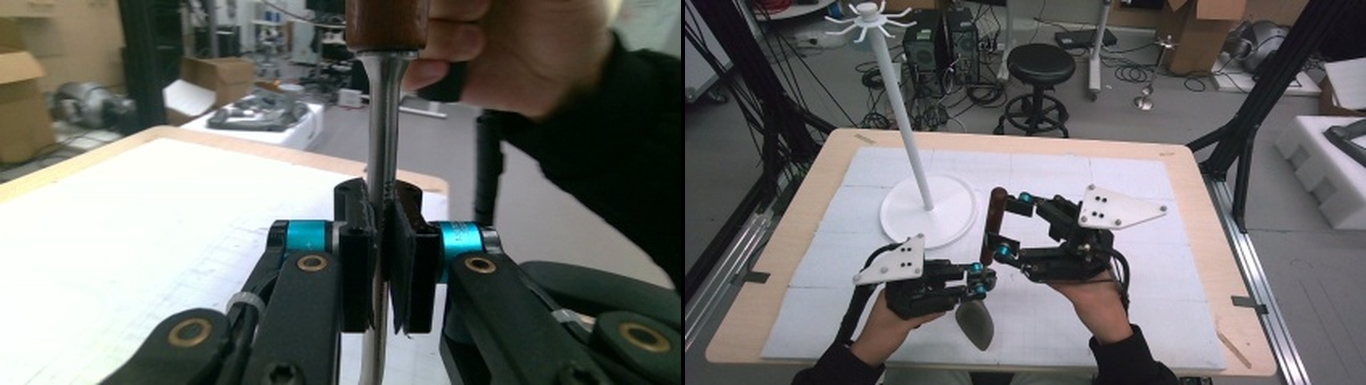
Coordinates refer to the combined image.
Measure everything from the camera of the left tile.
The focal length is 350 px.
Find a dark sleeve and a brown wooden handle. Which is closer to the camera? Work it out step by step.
Dark sleeve: pixel (611, 153), depth: about 19.4 cm
Brown wooden handle: pixel (386, 24), depth: about 8.0 cm
Compare the depths: 8.0 < 19.4
Closer to the camera: brown wooden handle
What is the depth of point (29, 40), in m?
2.10
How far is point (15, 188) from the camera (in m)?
0.45
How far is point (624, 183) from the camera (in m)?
0.20
